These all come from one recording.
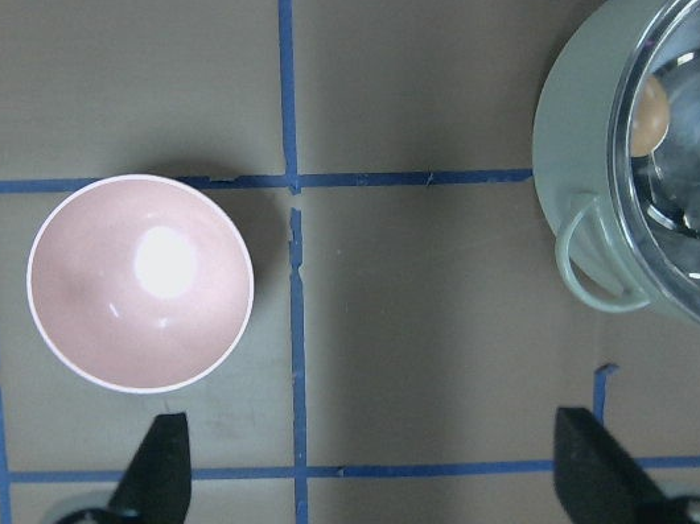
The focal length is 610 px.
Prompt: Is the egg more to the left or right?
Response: right

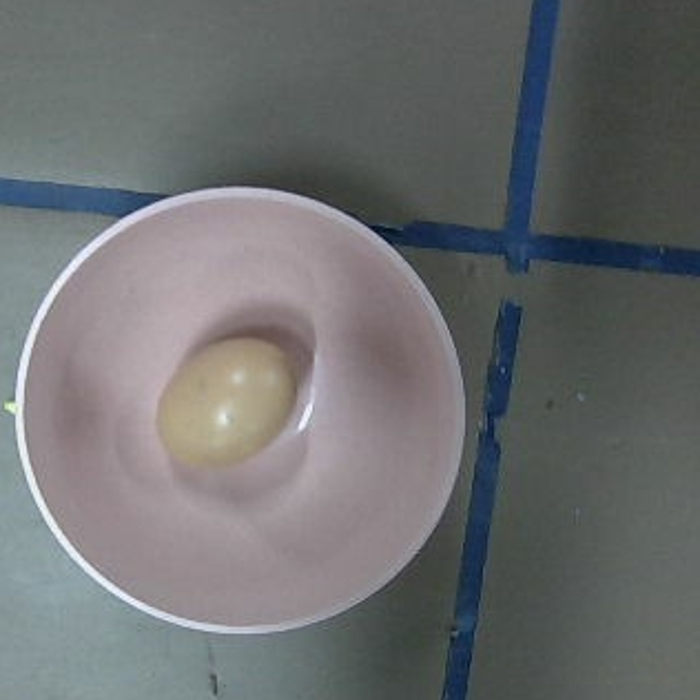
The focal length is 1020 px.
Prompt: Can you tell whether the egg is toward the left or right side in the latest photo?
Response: left

